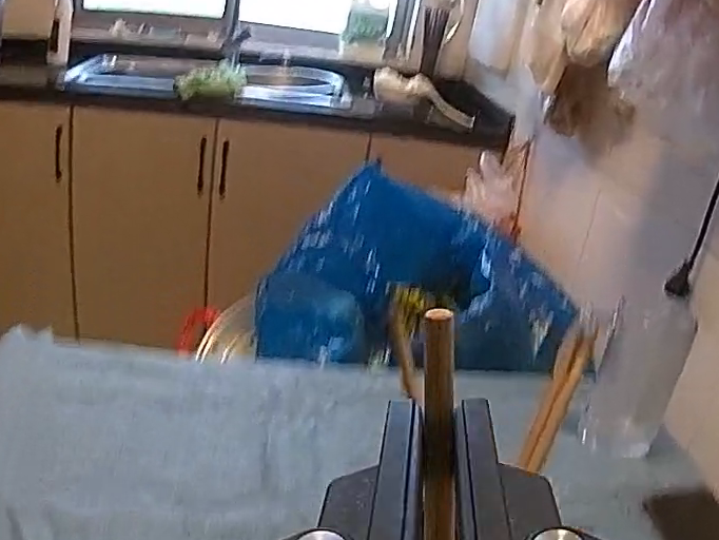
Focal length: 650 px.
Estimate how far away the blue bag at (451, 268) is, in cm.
94.5
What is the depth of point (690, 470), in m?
0.605
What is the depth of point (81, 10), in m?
1.812
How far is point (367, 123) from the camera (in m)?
1.516
